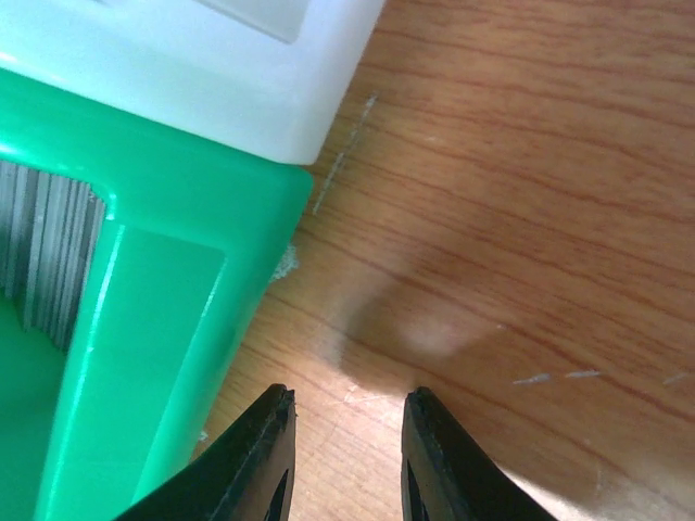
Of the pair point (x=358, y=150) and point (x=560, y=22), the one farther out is point (x=358, y=150).
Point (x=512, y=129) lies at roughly seventy-six millimetres from the camera.
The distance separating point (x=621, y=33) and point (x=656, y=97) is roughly eleven millimetres.
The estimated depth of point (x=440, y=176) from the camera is eighty-four millimetres.
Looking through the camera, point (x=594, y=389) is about seventy-eight millimetres away.
